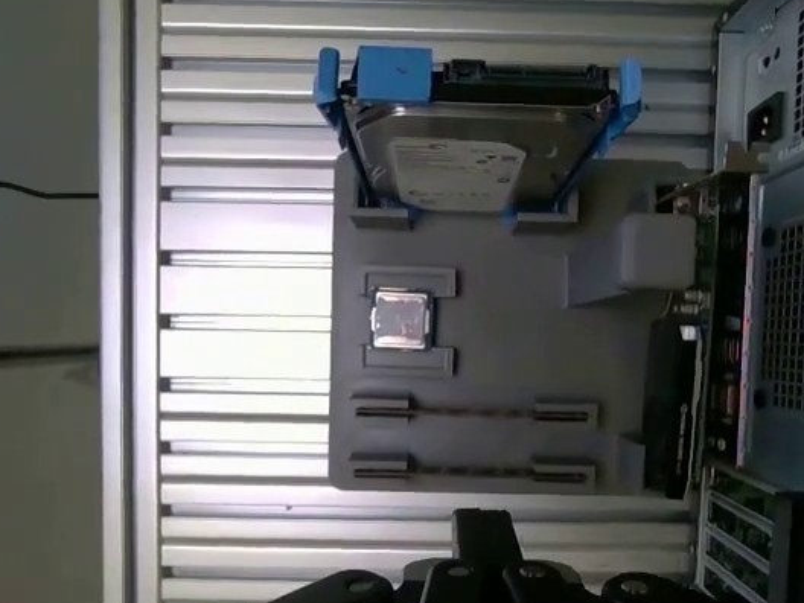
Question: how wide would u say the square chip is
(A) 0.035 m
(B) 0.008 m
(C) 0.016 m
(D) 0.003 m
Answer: A

